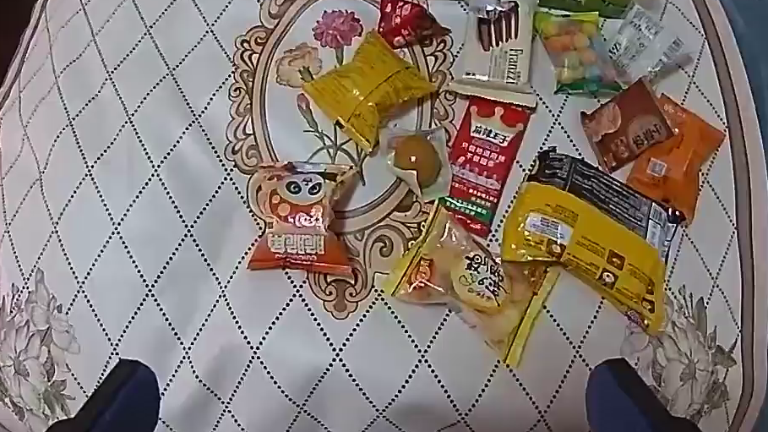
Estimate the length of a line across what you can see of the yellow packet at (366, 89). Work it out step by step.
Real size ≈ 6.8 cm
Endpoints: (335, 119), (400, 58)
Apparent size = √((400 − 335)² + (119 − 58)²) = 89 px
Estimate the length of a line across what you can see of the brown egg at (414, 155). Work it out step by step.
Real size ≈ 3.8 cm
Endpoints: (398, 141), (438, 175)
Apparent size = √((438 − 398)² + (175 − 141)²) = 52 px
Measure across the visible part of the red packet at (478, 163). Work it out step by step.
Real size ≈ 4.6 cm
Endpoints: (449, 153), (508, 174)
Apparent size = √((508 − 449)² + (174 − 153)²) = 63 px
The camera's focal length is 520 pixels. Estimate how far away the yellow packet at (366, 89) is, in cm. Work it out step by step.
Distance = focal length × real size / apparent size = 520 × 6.8 / 89 = 39.7 cm
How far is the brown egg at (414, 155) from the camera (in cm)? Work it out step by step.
Distance = focal length × real size / apparent size = 520 × 3.8 / 52 = 38.0 cm
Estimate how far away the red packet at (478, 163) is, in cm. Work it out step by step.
Distance = focal length × real size / apparent size = 520 × 4.6 / 63 = 38.0 cm
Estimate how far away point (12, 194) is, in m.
0.37
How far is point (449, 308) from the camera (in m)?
0.35
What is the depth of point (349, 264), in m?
0.36
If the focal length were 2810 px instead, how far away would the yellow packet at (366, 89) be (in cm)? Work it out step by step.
Distance = focal length × real size / apparent size = 2810 × 6.8 / 89 = 214.7 cm
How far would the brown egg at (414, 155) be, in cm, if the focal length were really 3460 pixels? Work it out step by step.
Distance = focal length × real size / apparent size = 3460 × 3.8 / 52 = 252.8 cm
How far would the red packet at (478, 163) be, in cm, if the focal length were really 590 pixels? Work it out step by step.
Distance = focal length × real size / apparent size = 590 × 4.6 / 63 = 43.1 cm
